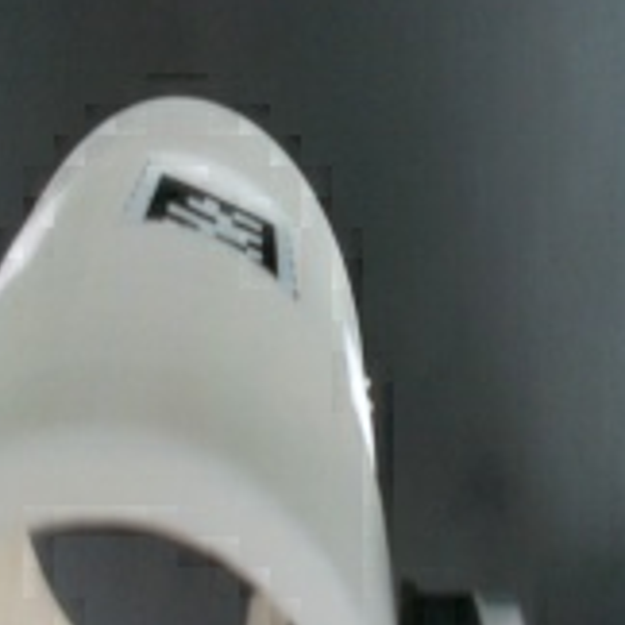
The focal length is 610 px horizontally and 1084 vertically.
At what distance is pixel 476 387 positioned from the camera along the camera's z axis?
0.216 meters

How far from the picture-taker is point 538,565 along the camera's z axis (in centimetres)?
22.2

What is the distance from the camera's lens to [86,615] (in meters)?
0.222

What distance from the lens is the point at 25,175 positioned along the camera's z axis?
208 mm

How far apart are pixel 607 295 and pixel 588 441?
0.101ft

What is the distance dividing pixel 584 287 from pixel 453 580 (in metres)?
0.076

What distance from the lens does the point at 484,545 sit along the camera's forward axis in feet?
0.725

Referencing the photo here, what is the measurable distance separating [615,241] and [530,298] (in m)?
0.032

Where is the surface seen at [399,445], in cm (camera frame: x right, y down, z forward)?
(3.1, 2.7, 21.7)

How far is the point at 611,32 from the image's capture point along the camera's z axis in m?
0.205

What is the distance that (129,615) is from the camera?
222 mm

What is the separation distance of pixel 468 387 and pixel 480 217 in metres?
0.034

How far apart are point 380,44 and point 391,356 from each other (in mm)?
61

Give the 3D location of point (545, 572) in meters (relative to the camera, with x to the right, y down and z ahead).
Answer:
(0.086, 0.054, 0.222)

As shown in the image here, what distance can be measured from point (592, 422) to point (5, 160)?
20.9 cm

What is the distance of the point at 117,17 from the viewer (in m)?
0.204

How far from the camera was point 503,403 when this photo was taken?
21.6cm

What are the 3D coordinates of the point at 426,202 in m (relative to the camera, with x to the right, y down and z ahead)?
(0.040, -0.021, 0.210)
